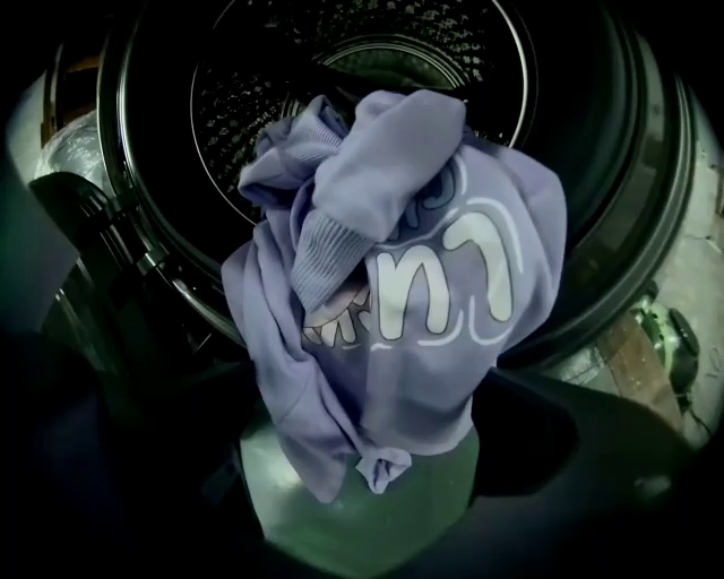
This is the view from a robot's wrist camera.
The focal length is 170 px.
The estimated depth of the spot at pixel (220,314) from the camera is 16.4 cm.
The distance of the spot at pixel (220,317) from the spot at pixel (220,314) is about 0.3 cm.
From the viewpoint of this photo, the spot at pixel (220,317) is 16.4 cm away.
